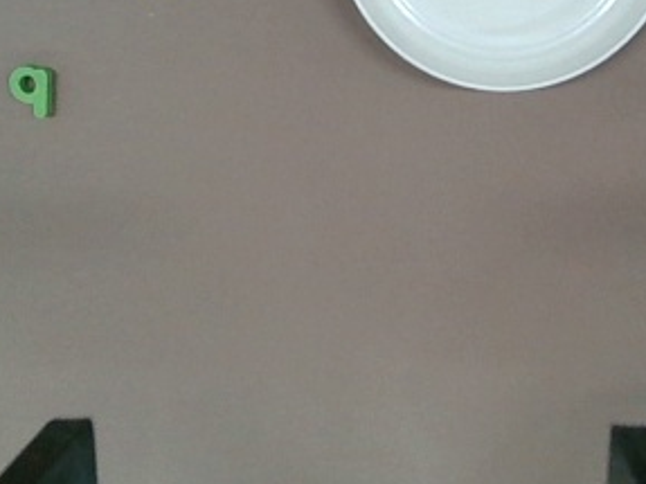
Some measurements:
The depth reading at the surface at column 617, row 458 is 14 cm.
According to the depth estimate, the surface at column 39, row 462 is 14 cm from the camera.
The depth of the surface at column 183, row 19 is 54 cm.
